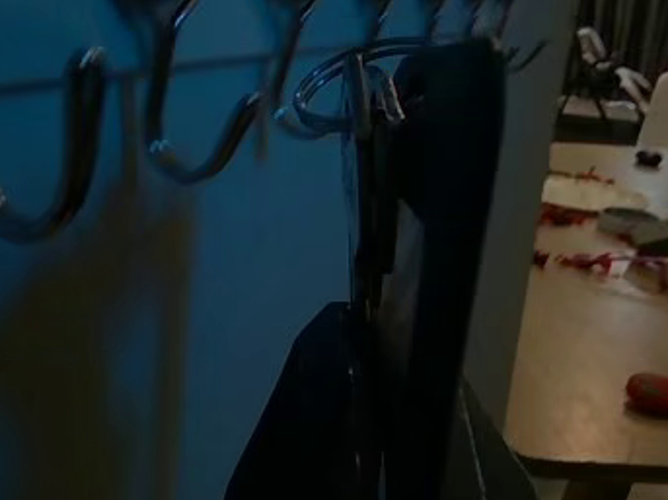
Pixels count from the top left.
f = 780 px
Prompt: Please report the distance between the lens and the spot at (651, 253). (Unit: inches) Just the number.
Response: 36.0

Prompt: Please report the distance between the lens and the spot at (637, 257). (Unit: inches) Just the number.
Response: 35.3

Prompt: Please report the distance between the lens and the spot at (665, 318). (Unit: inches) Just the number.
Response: 31.4

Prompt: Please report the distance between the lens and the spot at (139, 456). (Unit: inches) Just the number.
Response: 5.7

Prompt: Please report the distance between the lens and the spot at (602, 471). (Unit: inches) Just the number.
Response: 21.5

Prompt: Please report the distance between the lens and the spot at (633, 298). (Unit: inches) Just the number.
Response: 32.8

